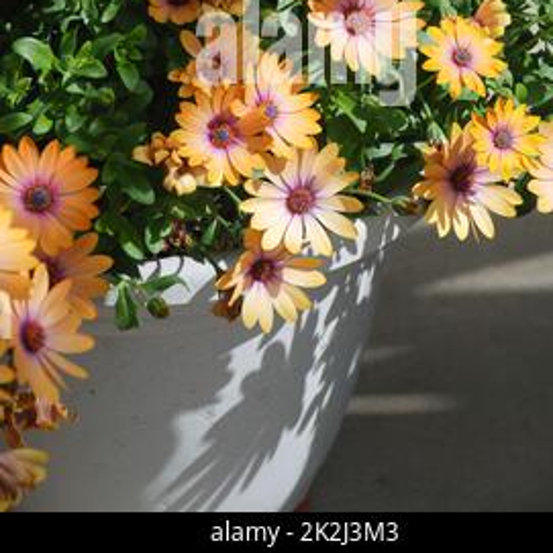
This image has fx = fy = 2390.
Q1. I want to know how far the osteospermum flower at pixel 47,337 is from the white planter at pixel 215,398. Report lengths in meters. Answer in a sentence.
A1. The actual distance between the osteospermum flower at pixel 47,337 and the white planter at pixel 215,398 is close to 0.208 m.

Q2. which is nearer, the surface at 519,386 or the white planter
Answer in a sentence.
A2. Between the white planter and the surface at 519,386, the nearer to the camera turns out to be the white planter.

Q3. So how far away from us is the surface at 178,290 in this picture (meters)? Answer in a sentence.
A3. The surface at 178,290 lies at roughly 1.135 m from the camera.

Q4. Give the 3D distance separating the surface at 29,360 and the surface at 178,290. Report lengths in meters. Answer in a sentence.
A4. The actual distance between the surface at 29,360 and the surface at 178,290 is close to 0.122 m.

